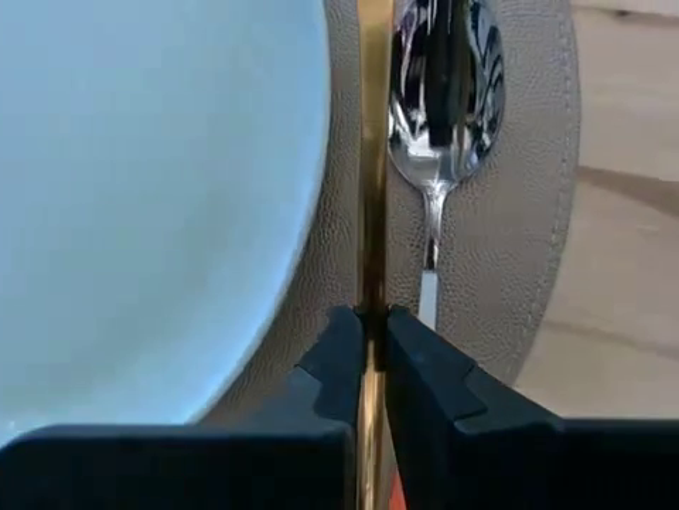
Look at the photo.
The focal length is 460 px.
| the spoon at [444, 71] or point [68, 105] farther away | point [68, 105] |
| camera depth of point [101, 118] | 15.1 centimetres |
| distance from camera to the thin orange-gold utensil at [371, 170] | 13.9 centimetres |
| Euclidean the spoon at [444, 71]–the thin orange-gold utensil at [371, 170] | 3.4 centimetres |
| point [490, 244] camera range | 13.8 centimetres |
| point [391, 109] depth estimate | 13.0 centimetres |
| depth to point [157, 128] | 14.8 centimetres |
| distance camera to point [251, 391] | 15.0 centimetres |
